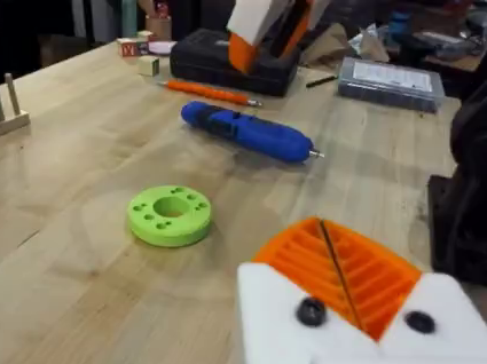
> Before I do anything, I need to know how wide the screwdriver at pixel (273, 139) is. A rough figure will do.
4 centimeters
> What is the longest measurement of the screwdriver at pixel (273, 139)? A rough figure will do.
22 centimeters
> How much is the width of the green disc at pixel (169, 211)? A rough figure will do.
9 centimeters
